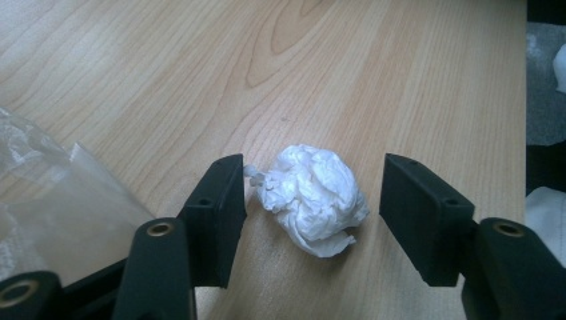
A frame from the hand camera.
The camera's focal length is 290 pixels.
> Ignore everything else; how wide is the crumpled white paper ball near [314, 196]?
1.2 in
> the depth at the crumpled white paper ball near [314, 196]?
3.7 in
